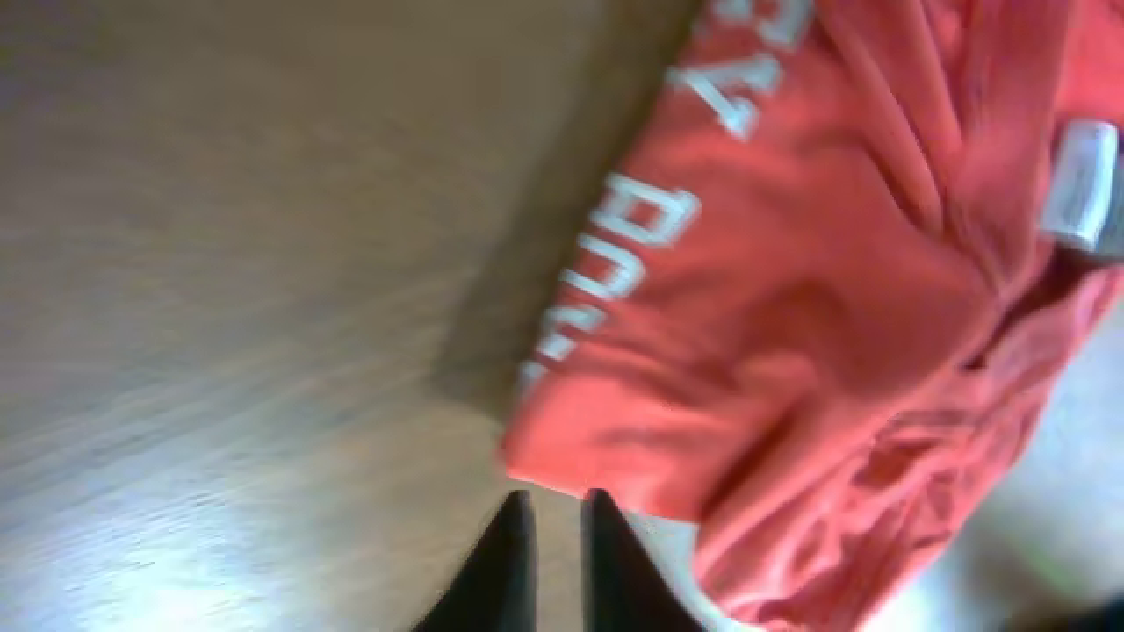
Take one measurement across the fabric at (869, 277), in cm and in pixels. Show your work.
Physical span ≈ 14.9 cm
Endpoints: (636, 146), (1052, 380)
Span in the image = √((1052 - 636)² + (380 - 146)²) = 477 px
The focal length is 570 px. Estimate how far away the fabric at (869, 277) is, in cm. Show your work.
Depth = focal length × physical span / span in the image = 570 × 14.9 / 477 = 17.8 cm
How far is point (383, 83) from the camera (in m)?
0.17
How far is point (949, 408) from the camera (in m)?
0.17
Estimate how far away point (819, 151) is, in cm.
16.0
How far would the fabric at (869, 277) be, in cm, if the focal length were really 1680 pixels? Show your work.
Depth = focal length × physical span / span in the image = 1680 × 14.9 / 477 = 52.5 cm
